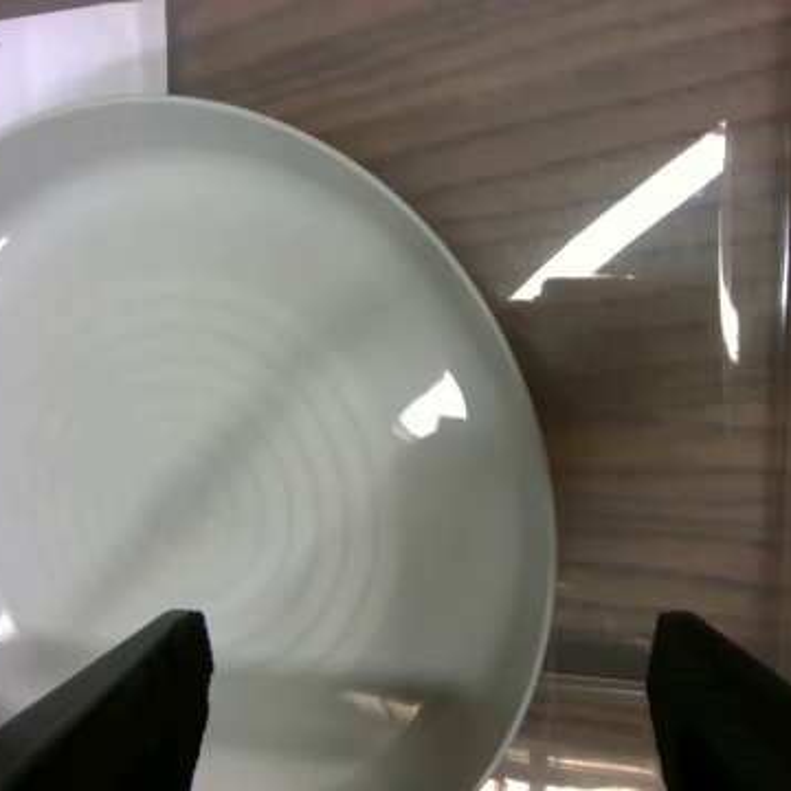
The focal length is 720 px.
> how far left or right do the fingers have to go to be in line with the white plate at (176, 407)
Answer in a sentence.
Centering the tool tip on the white plate at (176, 407) calls for a sideways translation of 6.0 cm left.
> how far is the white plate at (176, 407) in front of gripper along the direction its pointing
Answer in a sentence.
In the gripper's forward direction, the gap from the tips to the white plate at (176, 407) measures 8.5 cm.
